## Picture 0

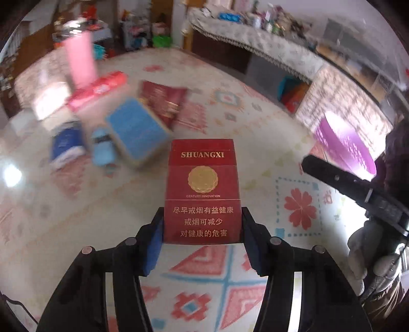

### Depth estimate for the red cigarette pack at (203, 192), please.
Maybe 4.6 inches.

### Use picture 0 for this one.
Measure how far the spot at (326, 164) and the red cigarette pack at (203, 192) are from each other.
My estimate is 4.5 inches.

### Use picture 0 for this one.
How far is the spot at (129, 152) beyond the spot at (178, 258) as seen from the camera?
Roughly 1.1 inches.

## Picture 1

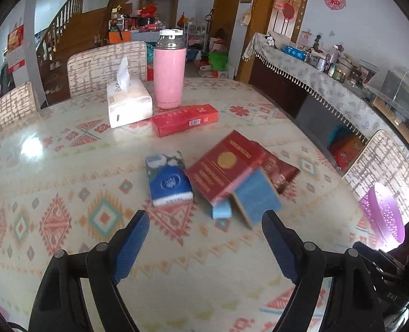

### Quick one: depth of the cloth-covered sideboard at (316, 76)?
About 33.2 inches.

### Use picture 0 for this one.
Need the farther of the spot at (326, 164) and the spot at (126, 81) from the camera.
The spot at (126, 81).

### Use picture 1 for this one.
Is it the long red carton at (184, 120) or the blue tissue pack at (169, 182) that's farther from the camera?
The more distant is the long red carton.

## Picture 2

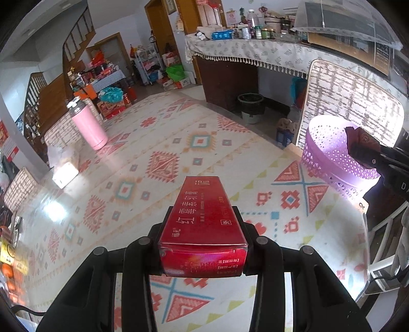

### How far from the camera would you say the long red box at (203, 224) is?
The long red box at (203, 224) sits about 3.3 inches away.

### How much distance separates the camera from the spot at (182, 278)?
The camera is 6.7 inches from the spot at (182, 278).

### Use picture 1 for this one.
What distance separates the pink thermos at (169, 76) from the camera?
Roughly 12.2 inches.

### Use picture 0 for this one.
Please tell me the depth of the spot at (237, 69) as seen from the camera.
About 56.4 inches.

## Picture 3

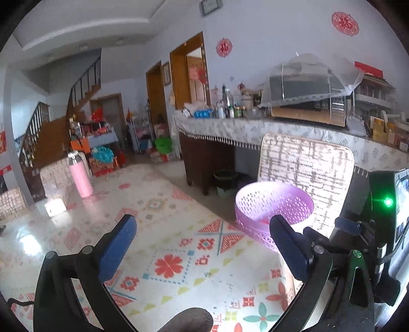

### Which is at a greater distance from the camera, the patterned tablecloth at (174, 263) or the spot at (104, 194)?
It would be the spot at (104, 194).

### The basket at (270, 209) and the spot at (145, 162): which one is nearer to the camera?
It's the basket at (270, 209).

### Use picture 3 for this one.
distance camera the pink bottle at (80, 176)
Roughly 18.5 inches from the viewpoint.

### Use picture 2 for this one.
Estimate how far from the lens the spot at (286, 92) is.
It's 53.1 inches away.

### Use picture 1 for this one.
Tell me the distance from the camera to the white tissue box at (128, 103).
Looks like 11.3 inches.

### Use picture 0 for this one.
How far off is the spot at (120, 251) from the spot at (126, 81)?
Close to 13.6 inches.

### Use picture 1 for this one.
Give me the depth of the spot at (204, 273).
That's 6.4 inches.

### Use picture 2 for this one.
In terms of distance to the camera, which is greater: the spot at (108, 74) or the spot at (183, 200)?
The spot at (108, 74), I'd say.

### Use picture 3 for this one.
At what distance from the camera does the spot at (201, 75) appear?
About 109.3 inches from the camera.

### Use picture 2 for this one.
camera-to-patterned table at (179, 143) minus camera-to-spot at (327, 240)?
Depth difference is 7.6 inches.

